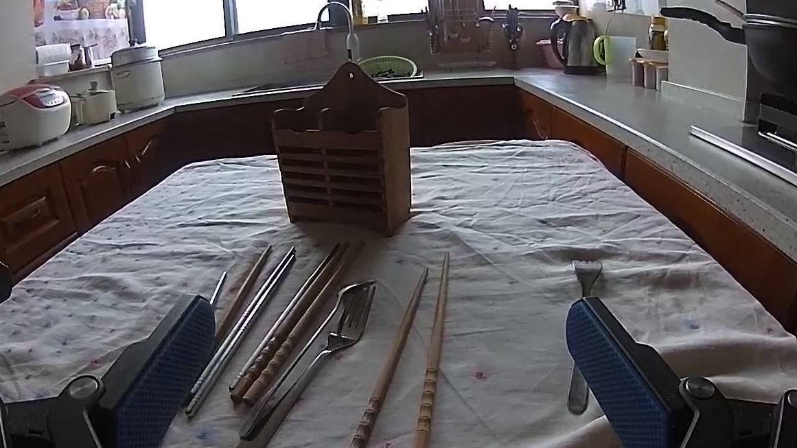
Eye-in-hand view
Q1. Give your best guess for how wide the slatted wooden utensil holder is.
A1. 161 mm

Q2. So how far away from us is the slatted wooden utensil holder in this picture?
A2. 455 mm

